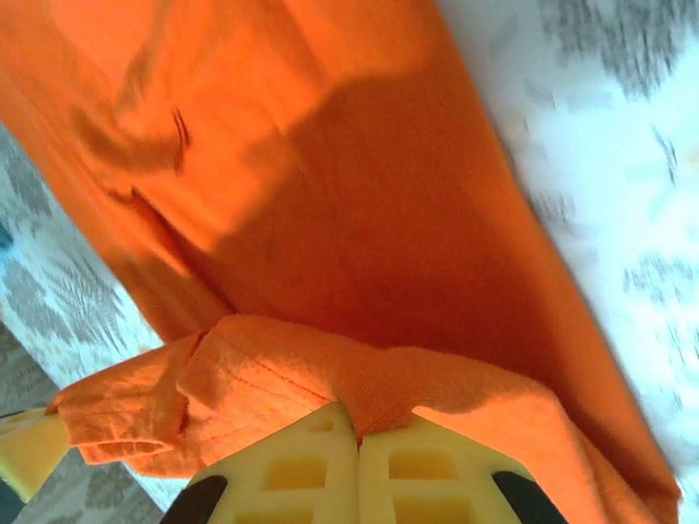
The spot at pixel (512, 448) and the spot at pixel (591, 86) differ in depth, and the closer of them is the spot at pixel (591, 86).
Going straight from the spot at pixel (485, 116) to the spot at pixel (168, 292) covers 20.6 centimeters.
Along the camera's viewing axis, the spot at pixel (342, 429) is 7.8 centimeters out.
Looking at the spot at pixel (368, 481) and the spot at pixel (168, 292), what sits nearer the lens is the spot at pixel (368, 481).
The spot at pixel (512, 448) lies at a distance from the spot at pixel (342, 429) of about 8.1 centimeters.
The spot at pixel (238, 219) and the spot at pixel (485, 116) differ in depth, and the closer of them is the spot at pixel (485, 116).
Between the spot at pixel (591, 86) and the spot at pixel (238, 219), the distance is 14.2 centimeters.
